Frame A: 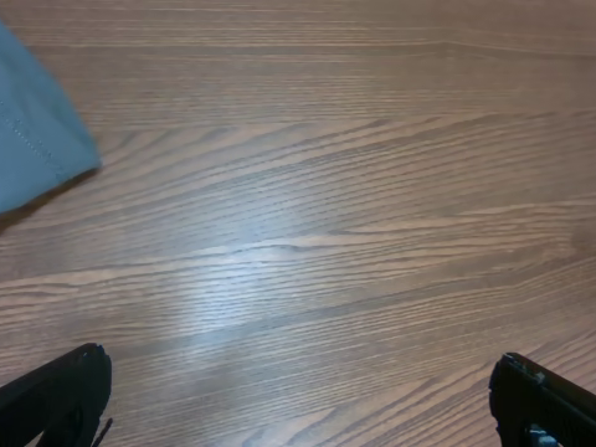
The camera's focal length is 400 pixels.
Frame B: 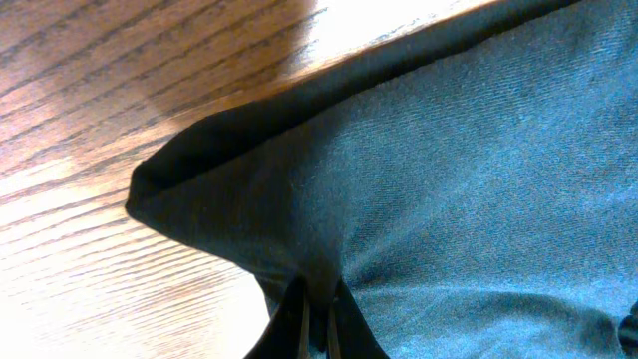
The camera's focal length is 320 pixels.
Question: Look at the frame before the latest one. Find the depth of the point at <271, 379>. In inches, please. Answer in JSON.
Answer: {"answer_in": 14.3}

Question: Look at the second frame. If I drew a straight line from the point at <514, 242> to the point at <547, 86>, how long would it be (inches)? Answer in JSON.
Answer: {"answer_in": 2.6}

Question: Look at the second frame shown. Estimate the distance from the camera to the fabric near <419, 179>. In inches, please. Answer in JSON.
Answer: {"answer_in": 4.2}

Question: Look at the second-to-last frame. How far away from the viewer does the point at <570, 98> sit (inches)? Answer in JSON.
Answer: {"answer_in": 21.9}

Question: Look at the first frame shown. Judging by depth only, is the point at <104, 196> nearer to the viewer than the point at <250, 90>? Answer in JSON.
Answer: {"answer": true}

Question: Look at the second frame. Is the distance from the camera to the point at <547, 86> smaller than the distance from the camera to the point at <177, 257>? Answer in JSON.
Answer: {"answer": true}

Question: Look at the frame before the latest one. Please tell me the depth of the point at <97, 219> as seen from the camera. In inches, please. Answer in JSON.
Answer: {"answer_in": 13.8}

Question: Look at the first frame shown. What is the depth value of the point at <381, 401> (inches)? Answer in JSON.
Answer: {"answer_in": 15.2}

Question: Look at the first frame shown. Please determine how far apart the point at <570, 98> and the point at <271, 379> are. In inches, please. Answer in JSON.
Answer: {"answer_in": 21.7}

